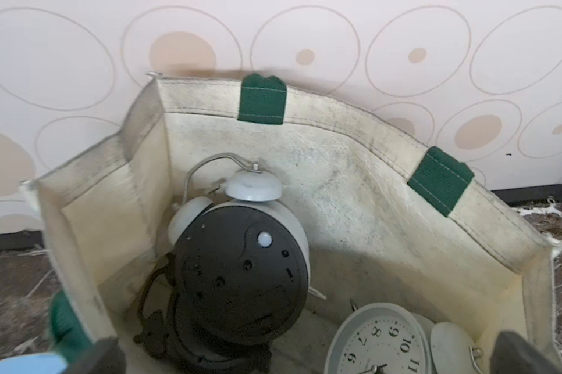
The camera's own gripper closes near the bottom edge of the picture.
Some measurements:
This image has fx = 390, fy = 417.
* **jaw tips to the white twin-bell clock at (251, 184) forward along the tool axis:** 8.6 inches
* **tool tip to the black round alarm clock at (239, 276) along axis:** 7.3 inches
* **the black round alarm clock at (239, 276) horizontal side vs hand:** Left
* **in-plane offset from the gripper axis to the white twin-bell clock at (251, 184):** 2.0 inches to the left; 3.9 inches down
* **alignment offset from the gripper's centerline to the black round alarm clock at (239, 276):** 2.3 inches to the left; 6.4 inches down
